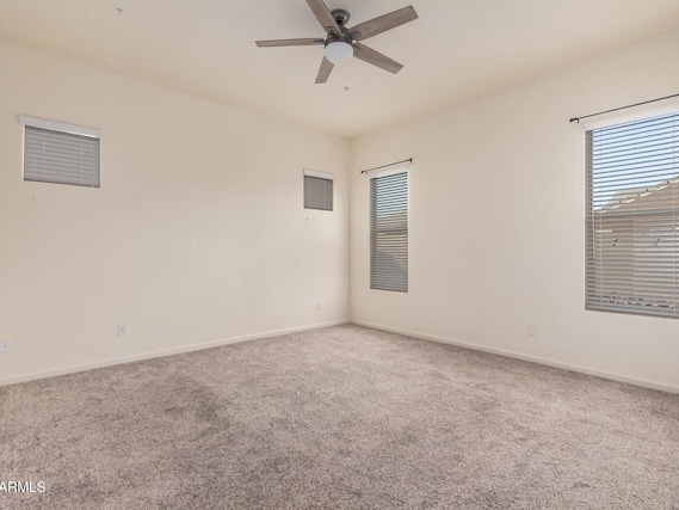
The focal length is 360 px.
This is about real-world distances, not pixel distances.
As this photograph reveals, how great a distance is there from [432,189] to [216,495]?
4.07 meters

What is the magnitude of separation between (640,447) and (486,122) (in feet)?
11.0

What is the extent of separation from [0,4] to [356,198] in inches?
169

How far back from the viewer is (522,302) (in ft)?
12.8

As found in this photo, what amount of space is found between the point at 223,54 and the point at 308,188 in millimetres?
2316

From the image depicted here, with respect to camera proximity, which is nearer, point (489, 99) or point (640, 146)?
point (640, 146)

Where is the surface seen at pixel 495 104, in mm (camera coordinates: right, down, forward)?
(1771, -1702, 4107)

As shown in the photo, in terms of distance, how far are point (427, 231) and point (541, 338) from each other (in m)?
1.84

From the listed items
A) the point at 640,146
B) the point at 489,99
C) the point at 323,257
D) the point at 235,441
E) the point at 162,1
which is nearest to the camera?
the point at 235,441

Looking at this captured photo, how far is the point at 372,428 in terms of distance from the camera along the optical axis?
239cm

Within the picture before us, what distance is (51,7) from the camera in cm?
276

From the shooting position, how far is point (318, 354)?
4.13 metres

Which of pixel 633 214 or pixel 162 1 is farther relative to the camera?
pixel 633 214

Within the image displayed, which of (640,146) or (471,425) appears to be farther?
(640,146)

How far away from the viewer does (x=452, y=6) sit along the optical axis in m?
2.69

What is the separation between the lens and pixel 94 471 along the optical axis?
192cm

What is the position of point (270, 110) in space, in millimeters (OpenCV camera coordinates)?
(-898, -1874, 4735)

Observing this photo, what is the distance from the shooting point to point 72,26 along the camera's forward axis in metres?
2.98

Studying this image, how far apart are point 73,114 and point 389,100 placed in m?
3.32

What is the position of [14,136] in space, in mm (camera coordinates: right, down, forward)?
(-2854, -1039, 3226)

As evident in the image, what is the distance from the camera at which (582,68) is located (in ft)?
11.3

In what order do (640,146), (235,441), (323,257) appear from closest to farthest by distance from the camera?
(235,441) < (640,146) < (323,257)

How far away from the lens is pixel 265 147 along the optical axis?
16.2 feet
